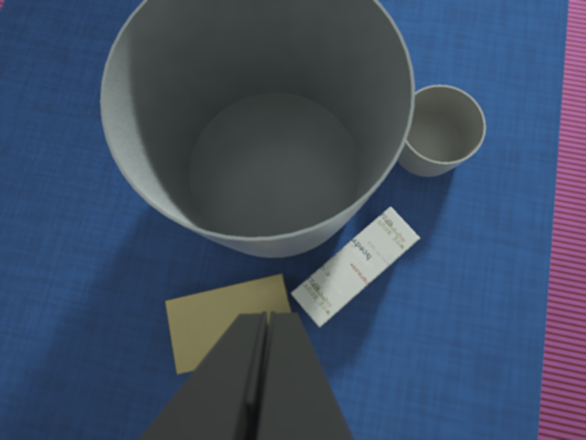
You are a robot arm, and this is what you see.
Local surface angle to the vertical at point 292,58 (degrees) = 3
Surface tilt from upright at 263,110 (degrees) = 90
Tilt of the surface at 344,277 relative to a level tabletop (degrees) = 0
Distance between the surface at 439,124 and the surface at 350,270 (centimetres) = 16.8
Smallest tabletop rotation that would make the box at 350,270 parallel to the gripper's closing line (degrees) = 39
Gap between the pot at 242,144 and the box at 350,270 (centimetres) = 1.2
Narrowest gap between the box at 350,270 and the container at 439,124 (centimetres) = 4.9
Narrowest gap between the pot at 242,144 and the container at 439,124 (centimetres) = 2.6
